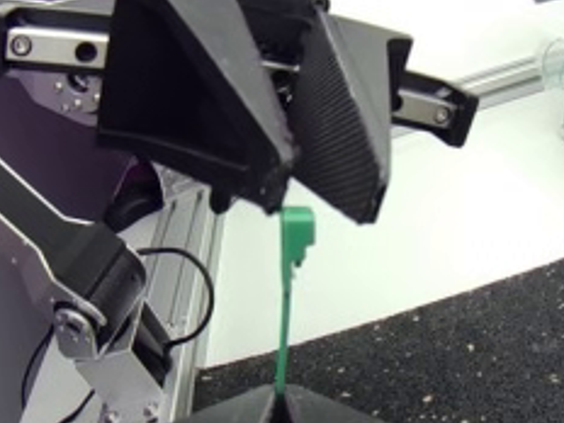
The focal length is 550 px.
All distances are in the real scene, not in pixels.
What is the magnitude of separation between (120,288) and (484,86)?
0.549 meters

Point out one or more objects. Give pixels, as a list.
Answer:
- strap (283, 339)

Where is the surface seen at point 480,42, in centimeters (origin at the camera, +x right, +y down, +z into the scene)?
(27.2, -23.8, 70.8)

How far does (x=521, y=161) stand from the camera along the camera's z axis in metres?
0.581

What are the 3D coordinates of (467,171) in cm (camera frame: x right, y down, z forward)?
(21.2, -4.8, 60.7)

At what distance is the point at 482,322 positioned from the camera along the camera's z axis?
1.313 feet

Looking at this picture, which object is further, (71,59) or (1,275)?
(1,275)

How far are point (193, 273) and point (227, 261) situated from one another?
0.072 meters

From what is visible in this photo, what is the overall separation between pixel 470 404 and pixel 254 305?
26.2 centimetres

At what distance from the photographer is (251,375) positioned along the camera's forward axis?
1.481 feet

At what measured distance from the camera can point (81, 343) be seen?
1.286 feet

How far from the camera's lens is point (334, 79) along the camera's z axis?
0.130m

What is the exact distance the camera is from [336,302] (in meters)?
0.506

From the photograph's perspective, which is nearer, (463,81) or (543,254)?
(543,254)

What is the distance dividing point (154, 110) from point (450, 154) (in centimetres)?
55.9

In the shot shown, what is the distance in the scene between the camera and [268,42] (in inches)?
6.66

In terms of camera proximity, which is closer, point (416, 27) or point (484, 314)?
point (484, 314)

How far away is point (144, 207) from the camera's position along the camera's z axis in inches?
31.92
